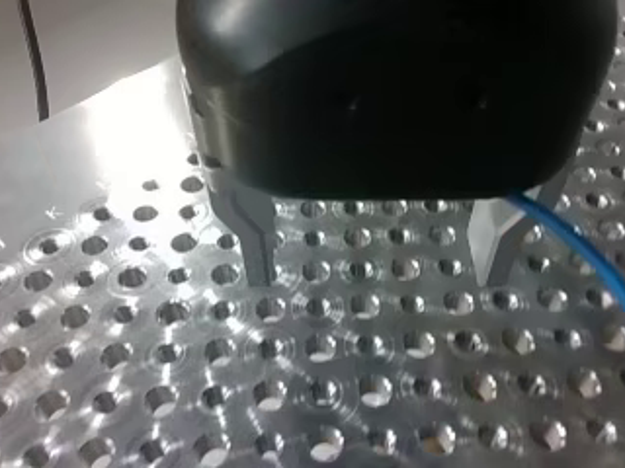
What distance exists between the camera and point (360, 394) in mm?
158

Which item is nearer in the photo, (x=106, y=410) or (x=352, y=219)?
(x=106, y=410)

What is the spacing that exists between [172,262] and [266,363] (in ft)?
0.160

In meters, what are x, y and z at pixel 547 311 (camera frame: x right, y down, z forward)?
(0.070, 0.023, 0.175)

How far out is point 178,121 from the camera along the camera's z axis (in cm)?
24.0

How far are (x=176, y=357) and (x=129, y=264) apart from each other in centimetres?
4.0

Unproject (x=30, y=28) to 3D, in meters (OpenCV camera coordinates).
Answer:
(-0.130, -0.095, 0.281)

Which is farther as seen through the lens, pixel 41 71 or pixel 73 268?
pixel 41 71

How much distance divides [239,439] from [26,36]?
22.5cm

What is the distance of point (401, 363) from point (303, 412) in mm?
31

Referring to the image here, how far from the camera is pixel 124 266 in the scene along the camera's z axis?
189 millimetres

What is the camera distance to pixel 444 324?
17.2 cm

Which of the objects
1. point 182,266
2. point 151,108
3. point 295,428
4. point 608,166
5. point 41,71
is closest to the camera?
point 295,428

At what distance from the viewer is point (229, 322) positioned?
17.4 centimetres

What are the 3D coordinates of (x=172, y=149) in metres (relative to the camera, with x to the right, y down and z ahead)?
(-0.053, -0.032, 0.228)

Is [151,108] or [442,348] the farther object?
[151,108]

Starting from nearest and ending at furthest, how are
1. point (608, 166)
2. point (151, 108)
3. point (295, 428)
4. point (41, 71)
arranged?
point (295, 428)
point (608, 166)
point (151, 108)
point (41, 71)

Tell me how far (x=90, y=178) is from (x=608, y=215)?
0.597 ft

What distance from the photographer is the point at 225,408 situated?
15.6cm

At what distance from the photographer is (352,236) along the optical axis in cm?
19.7

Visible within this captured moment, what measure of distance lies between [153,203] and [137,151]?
30 millimetres

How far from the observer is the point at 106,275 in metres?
0.187

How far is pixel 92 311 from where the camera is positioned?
178 millimetres
